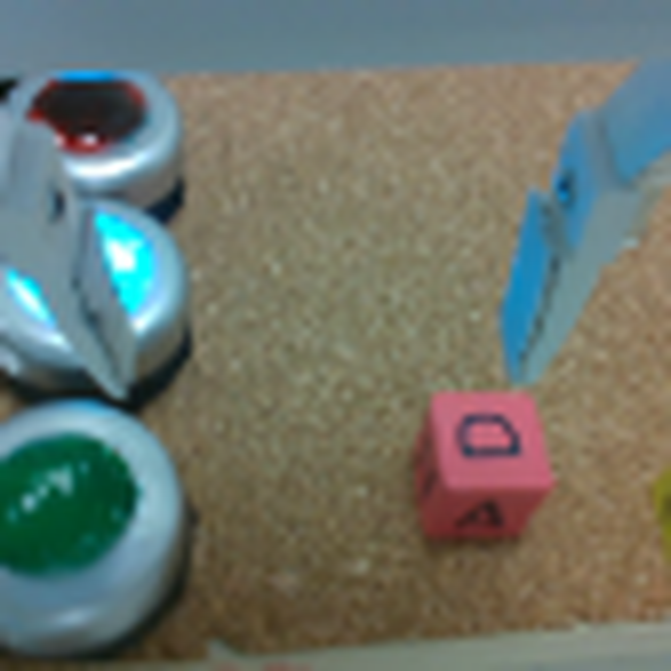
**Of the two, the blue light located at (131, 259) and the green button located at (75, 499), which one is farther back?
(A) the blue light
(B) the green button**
A

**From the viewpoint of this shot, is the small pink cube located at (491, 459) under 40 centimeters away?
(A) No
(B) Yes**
B

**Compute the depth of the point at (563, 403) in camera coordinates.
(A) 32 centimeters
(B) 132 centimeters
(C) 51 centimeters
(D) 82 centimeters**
A

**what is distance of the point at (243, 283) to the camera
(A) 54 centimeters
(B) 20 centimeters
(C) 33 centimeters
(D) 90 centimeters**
C

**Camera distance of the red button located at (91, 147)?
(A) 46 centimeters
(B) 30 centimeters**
B

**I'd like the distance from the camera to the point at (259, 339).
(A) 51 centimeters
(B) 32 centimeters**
B

